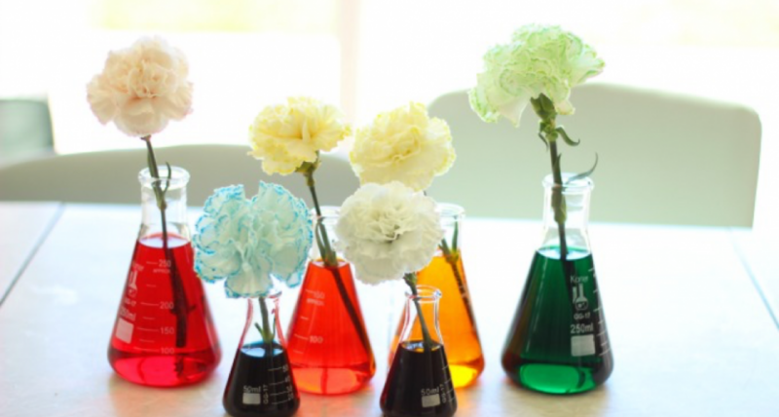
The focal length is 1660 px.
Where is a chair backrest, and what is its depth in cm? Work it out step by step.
Pixel: (628, 150)
Edges: (459, 156), (757, 159)
Size in the image = sqrt((757 - 459)^2 + (159 - 156)^2) = 298 px
Actual size: about 34.1 cm
Distance from the camera = focal length * actual size / size in the image = 1660 * 34.1 / 298 = 190.0 cm
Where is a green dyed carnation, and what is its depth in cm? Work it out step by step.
Pixel: (533, 72)
Edges: (470, 99), (590, 47)
Size in the image = sqrt((590 - 470)^2 + (99 - 47)^2) = 131 px
Actual size: about 8.7 cm
Distance from the camera = focal length * actual size / size in the image = 1660 * 8.7 / 131 = 110.2 cm
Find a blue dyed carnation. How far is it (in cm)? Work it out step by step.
Pixel: (252, 240)
Edges: (195, 256), (311, 222)
Size in the image = sqrt((311 - 195)^2 + (256 - 222)^2) = 121 px
Actual size: about 7.8 cm
Distance from the camera = focal length * actual size / size in the image = 1660 * 7.8 / 121 = 107.0 cm
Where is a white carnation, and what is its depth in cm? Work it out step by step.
Pixel: (388, 231)
Edges: (338, 240), (439, 222)
Size in the image = sqrt((439 - 338)^2 + (240 - 222)^2) = 103 px
Actual size: about 6.5 cm
Distance from the camera = focal length * actual size / size in the image = 1660 * 6.5 / 103 = 104.8 cm
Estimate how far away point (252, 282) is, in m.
1.071
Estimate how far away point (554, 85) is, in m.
1.096
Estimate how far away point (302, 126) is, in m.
1.104
